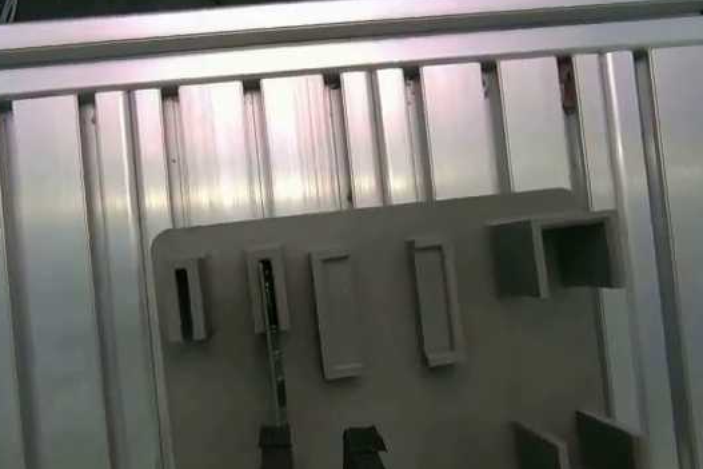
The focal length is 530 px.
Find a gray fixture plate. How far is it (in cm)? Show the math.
Location: (394, 233)
Edges: (170, 402), (599, 357)
Apparent size = sqrt((599 - 170)**2 + (402 - 357)**2) = 431 px
Physical size ~ 20.5 cm
Distance = focal length * physical size / apparent size = 530 * 20.5 / 431 = 25.2 cm
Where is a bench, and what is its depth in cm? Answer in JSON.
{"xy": [35, 321], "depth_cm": 24.9}
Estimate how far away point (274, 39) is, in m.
0.26
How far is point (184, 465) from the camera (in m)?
0.24
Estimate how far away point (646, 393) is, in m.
0.26
